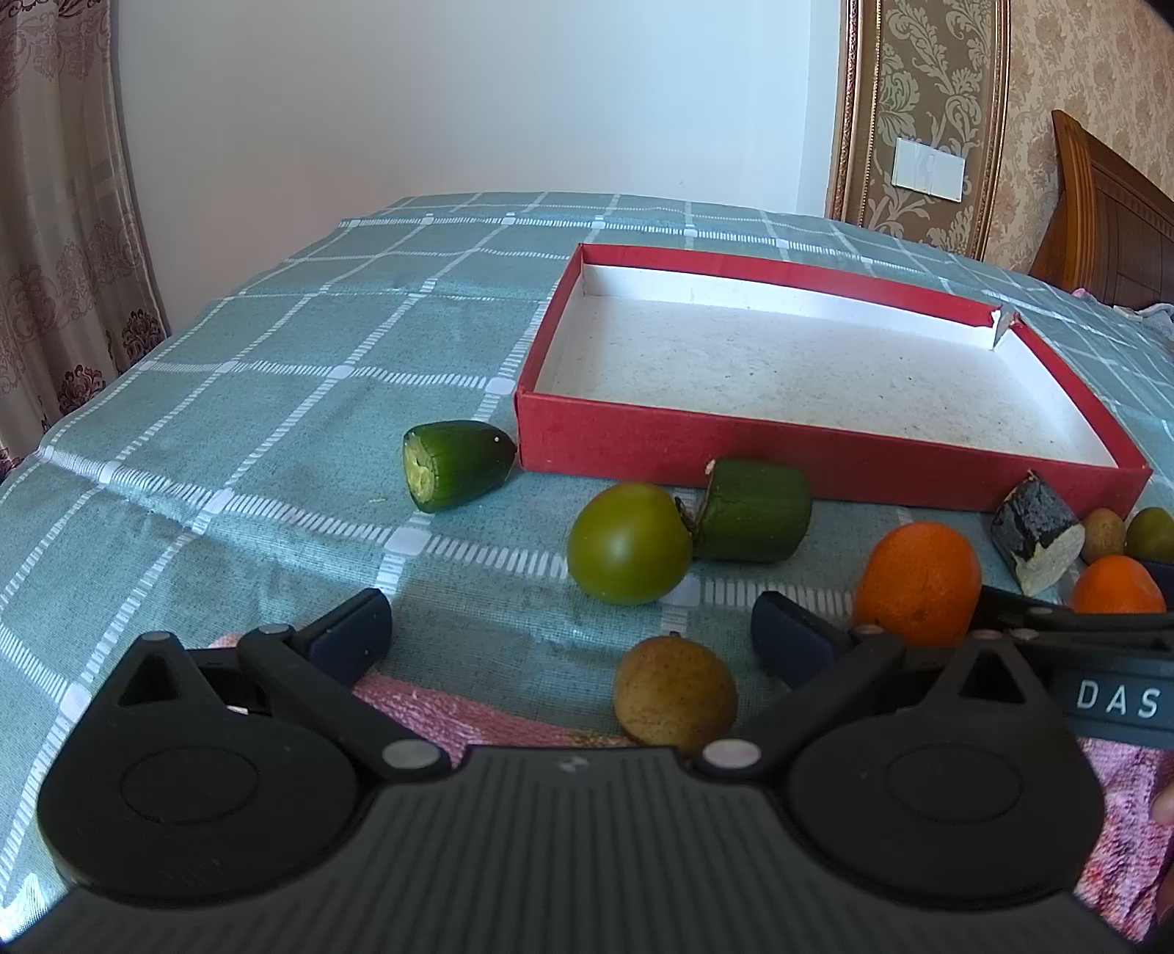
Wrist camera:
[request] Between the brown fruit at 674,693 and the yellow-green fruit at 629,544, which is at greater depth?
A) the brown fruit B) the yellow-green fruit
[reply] B) the yellow-green fruit
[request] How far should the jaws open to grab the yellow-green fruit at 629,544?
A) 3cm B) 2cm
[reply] A) 3cm
